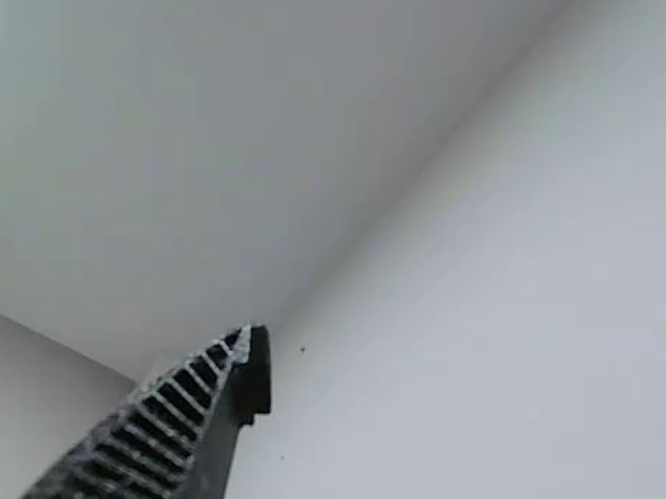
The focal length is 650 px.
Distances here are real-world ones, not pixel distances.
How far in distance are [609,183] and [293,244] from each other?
82.6 cm

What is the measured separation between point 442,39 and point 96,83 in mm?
692

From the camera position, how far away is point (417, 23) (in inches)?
47.43

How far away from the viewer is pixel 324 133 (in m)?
1.339

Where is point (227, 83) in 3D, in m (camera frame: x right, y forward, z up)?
(-0.211, 1.291, 0.331)

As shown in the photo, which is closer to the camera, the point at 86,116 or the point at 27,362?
the point at 86,116

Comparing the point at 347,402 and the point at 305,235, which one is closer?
the point at 347,402

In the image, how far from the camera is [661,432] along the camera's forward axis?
529 mm

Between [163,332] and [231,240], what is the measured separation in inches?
15.31

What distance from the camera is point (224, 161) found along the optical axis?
54.95 inches

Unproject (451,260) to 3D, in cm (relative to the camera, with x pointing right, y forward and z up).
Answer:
(18.3, 102.2, -1.7)

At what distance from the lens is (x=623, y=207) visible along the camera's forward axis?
0.749 meters

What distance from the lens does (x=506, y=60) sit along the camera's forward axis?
1.235m

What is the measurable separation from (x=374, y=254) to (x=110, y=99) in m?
0.636

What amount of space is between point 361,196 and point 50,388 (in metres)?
1.034

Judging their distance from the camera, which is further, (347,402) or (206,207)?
(206,207)

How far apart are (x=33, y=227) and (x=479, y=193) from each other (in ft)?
3.539

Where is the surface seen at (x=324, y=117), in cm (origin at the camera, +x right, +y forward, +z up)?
(-1.8, 132.0, 26.6)

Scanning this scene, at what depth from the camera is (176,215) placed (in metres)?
1.491

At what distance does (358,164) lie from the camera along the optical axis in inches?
54.10

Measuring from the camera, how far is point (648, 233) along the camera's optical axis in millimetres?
690

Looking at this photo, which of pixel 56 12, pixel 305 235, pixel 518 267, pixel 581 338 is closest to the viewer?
pixel 581 338

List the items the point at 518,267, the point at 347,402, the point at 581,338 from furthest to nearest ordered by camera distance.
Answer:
the point at 347,402, the point at 518,267, the point at 581,338
